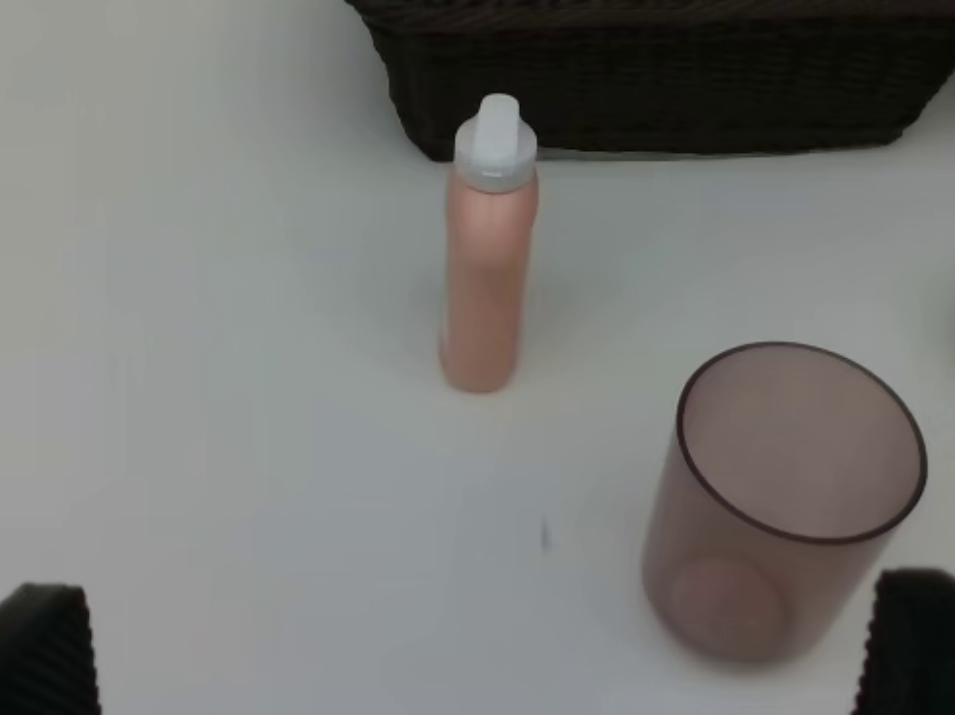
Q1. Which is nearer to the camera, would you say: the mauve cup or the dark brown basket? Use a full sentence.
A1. The nearer to the camera, of the mauve cup and the dark brown basket, is the mauve cup.

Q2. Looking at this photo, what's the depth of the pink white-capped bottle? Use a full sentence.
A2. From where the picture was taken, the pink white-capped bottle is about 410 millimetres away.

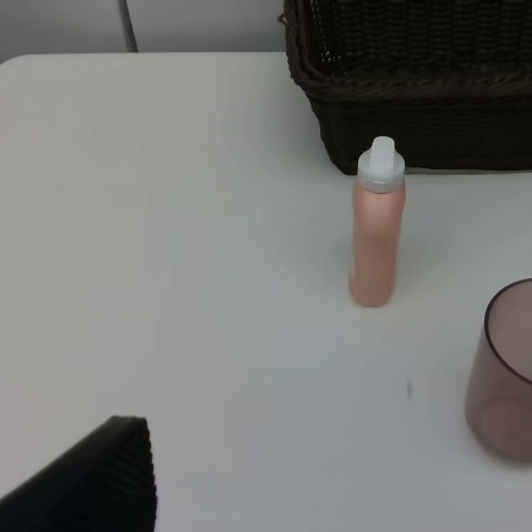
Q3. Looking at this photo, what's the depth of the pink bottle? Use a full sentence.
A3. From where the picture was taken, the pink bottle is about 414 millimetres away.

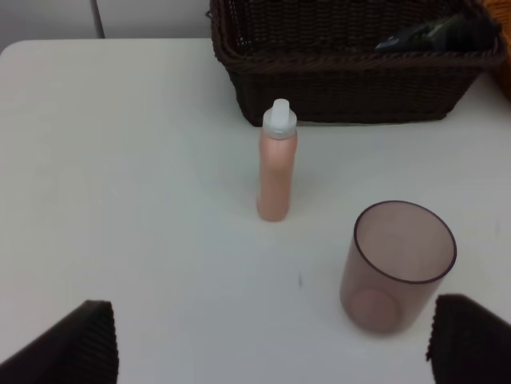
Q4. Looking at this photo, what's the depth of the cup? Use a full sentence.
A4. From where the picture was taken, the cup is about 401 millimetres away.

